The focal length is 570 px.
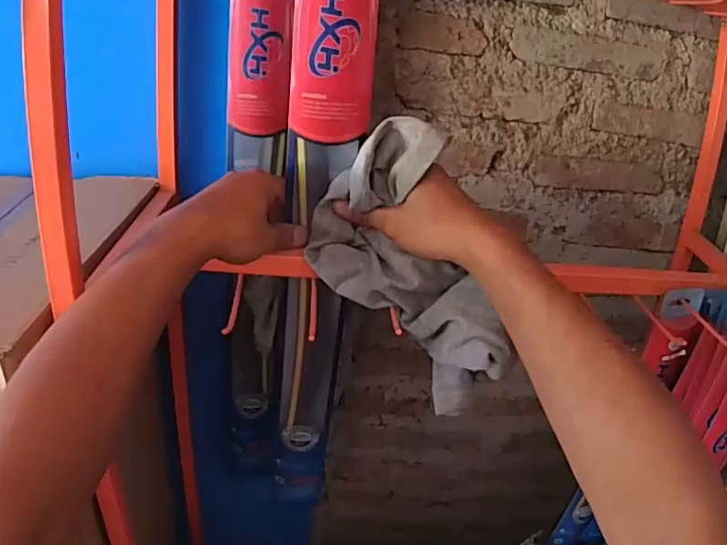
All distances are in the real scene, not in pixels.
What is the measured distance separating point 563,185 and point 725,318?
263 mm

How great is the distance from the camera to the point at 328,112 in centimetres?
45.2

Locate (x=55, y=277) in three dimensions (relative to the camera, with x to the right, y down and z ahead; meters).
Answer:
(-0.203, 0.006, 0.334)

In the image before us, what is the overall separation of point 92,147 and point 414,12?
40.6 cm

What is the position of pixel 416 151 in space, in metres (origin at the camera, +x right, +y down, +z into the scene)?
(0.043, -0.094, 0.435)

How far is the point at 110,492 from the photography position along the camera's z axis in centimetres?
44.2

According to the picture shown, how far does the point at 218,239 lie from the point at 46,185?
0.407ft

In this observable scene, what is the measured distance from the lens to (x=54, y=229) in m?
0.319

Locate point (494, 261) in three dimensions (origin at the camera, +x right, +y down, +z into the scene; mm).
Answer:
(93, -7, 392)

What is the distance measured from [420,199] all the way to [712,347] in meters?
0.365

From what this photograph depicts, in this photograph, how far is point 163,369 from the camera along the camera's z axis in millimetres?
742

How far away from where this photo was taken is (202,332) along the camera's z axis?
2.272 feet

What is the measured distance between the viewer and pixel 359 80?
442mm

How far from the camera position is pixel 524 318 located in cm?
37.1

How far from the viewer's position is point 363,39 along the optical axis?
1.406 ft

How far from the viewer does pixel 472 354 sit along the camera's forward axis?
406mm
